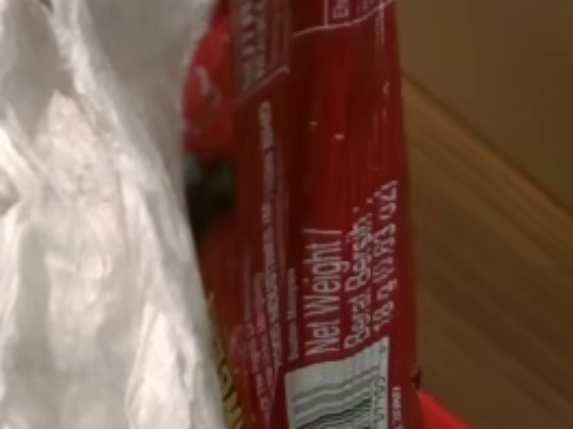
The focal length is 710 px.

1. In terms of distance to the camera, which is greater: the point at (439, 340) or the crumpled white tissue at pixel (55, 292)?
The point at (439, 340).
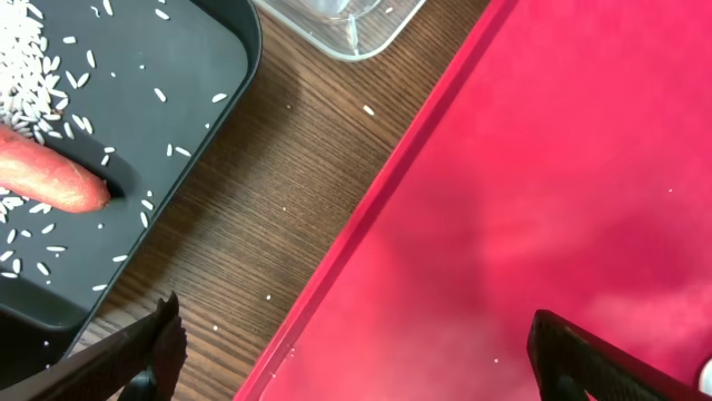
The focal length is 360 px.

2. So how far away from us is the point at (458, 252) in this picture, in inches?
7.8 inches.
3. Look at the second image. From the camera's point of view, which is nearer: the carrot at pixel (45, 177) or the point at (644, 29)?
The carrot at pixel (45, 177).
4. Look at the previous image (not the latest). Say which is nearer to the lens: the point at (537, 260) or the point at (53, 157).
The point at (53, 157).
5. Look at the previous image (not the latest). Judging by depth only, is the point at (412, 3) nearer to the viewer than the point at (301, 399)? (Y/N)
N.
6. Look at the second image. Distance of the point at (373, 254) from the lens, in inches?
7.6 inches.
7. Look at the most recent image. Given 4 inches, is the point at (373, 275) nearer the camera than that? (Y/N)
N.
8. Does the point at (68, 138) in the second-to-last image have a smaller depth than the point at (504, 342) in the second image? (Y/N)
Y.
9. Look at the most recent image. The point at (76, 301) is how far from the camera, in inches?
6.8 inches.
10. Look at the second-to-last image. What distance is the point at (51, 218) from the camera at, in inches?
3.5 inches.
